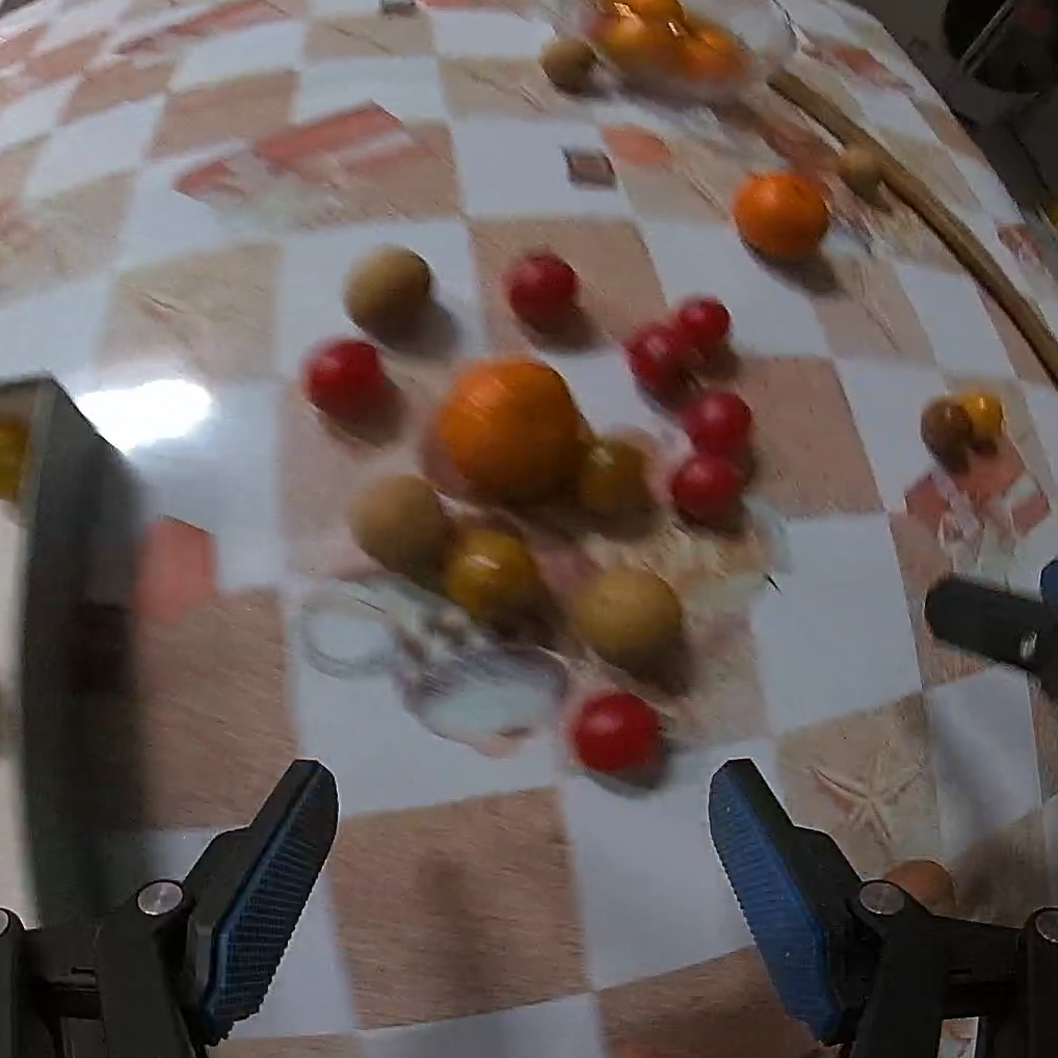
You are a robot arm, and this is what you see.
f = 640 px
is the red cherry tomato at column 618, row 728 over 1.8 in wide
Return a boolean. false
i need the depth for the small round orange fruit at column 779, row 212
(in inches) around 7.6 in
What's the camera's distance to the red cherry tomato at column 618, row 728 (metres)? around 0.153 m
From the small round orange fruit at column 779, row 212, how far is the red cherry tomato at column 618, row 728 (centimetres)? around 19.4 cm
